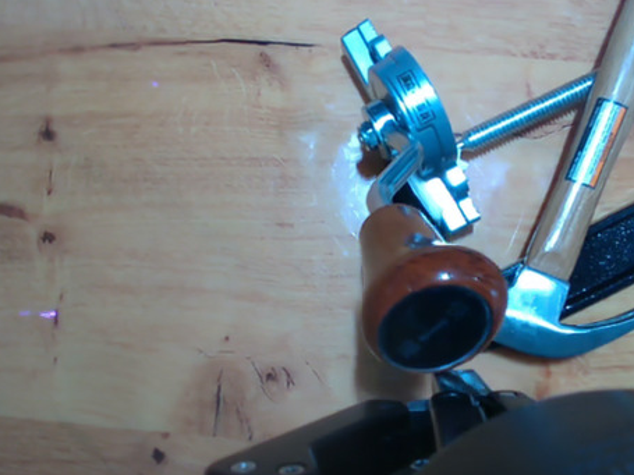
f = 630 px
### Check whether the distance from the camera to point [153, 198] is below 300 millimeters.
no

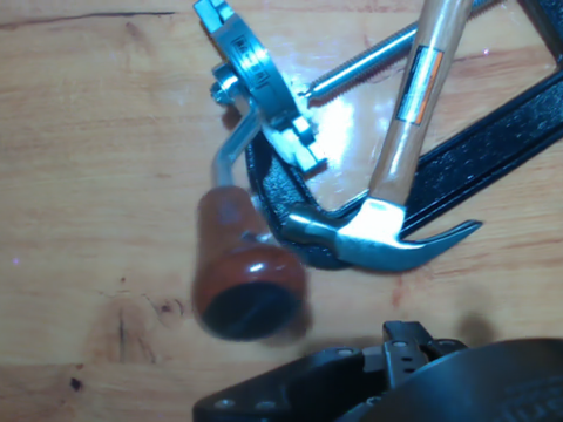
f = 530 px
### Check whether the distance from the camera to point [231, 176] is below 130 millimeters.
no

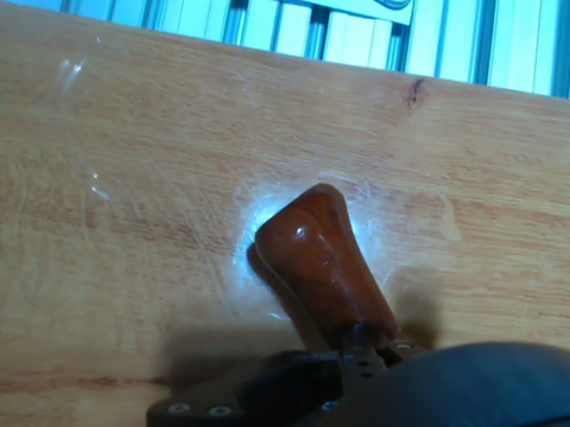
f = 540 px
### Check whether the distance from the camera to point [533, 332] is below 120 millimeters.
no

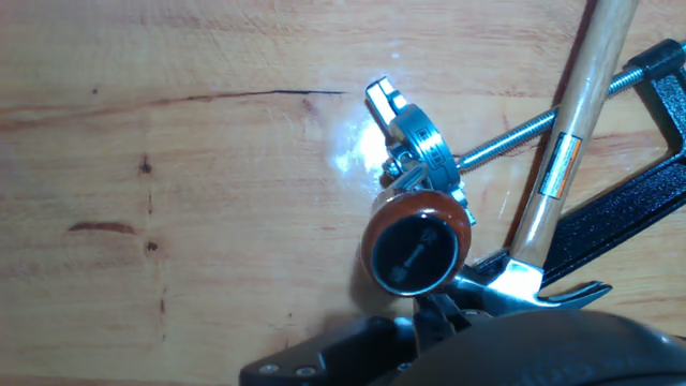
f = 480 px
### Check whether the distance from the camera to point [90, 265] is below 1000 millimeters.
yes

